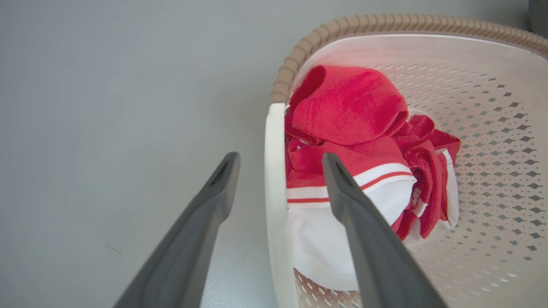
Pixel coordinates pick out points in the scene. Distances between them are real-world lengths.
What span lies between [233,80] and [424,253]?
11.01 inches

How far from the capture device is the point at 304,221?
0.486 ft

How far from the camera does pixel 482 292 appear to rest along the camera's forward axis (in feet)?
0.511

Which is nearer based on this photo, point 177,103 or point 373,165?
point 373,165

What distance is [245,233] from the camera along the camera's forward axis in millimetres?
222

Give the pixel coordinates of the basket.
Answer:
(385,23)

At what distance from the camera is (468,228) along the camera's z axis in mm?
224

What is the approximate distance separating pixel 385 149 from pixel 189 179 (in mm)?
193

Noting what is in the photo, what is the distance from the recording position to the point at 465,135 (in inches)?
9.50

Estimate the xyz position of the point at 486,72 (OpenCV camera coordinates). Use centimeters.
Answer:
(20.7, -7.2, 19.2)

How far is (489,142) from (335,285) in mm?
228

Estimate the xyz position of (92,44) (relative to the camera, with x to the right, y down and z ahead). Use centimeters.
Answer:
(-19.6, -11.1, 21.8)

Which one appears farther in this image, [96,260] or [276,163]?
[96,260]

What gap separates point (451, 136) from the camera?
0.820ft

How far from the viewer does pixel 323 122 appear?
0.515 feet

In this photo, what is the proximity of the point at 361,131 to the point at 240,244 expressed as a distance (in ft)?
0.544

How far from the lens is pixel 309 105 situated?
156 millimetres

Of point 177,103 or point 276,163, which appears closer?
point 276,163
